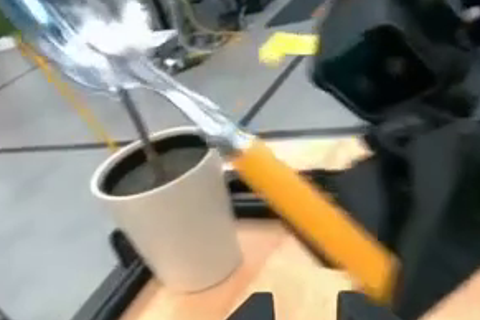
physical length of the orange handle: 7 centimetres
